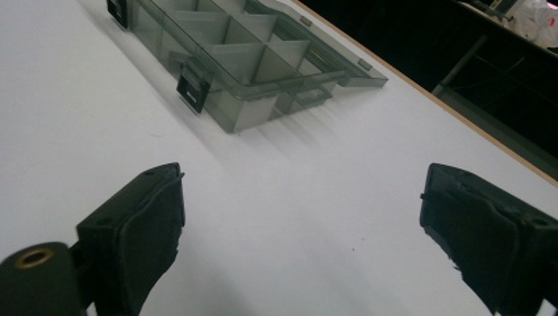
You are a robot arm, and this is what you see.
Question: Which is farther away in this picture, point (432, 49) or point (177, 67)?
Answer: point (432, 49)

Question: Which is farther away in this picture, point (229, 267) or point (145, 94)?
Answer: point (145, 94)

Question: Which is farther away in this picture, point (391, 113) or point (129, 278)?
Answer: point (391, 113)

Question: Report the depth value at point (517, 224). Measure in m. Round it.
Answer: 0.06 m

